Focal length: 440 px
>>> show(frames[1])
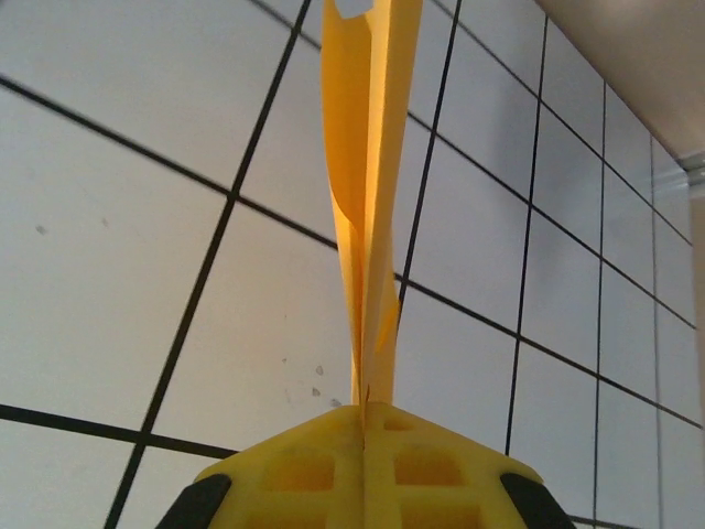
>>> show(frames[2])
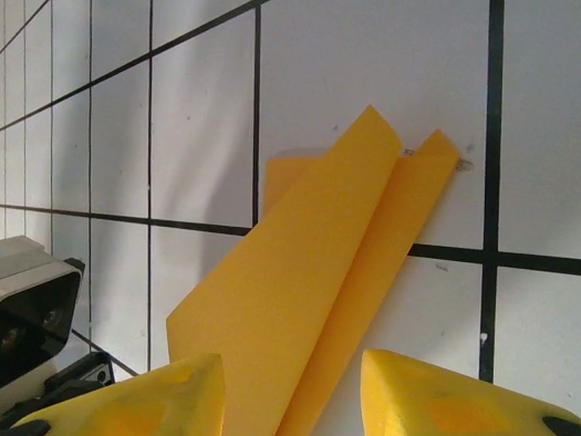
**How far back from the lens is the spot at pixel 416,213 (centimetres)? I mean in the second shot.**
Around 13.3cm

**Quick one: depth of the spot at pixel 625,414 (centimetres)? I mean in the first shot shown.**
Around 34.1cm

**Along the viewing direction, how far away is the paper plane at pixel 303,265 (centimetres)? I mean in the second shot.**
Around 14.0cm

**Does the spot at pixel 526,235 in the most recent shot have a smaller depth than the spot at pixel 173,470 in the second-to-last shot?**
Yes

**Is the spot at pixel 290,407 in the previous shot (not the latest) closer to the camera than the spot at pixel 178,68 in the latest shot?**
Yes

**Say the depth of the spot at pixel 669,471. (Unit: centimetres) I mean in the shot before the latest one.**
Around 36.6cm

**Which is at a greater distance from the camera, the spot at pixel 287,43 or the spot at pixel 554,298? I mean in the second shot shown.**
The spot at pixel 287,43

